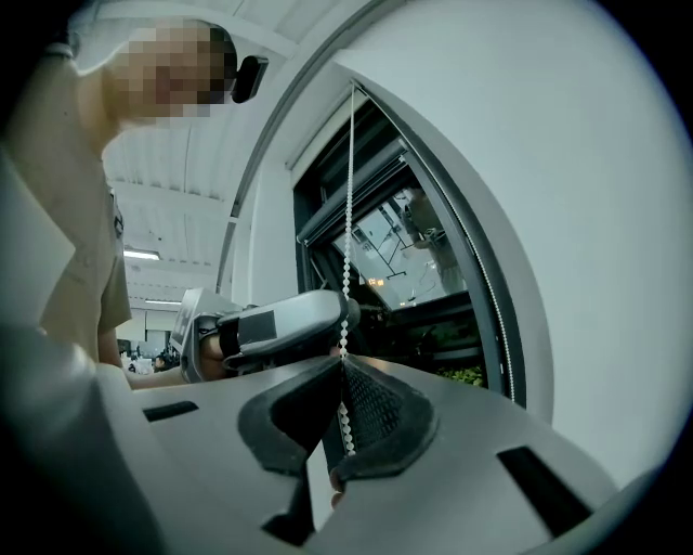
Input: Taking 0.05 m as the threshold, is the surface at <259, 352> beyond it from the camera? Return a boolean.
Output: true
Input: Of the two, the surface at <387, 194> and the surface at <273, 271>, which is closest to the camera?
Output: the surface at <387, 194>
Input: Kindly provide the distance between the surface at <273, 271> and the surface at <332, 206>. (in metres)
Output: approximately 0.44 m
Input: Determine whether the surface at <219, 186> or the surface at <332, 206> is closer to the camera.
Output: the surface at <332, 206>
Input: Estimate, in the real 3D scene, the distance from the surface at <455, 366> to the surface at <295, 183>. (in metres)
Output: approximately 1.49 m
